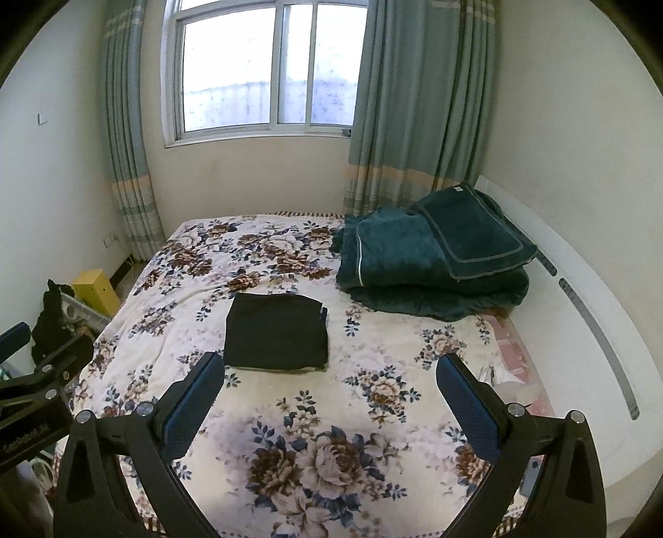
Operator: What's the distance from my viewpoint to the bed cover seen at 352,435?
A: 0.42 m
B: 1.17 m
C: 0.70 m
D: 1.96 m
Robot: C: 0.70 m
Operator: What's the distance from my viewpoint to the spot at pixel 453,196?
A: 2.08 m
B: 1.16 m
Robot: B: 1.16 m
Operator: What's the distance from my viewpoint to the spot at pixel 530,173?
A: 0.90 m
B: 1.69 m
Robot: A: 0.90 m
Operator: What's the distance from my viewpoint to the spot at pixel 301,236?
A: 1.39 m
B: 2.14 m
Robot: A: 1.39 m
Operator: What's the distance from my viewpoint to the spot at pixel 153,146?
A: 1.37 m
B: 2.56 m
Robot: A: 1.37 m
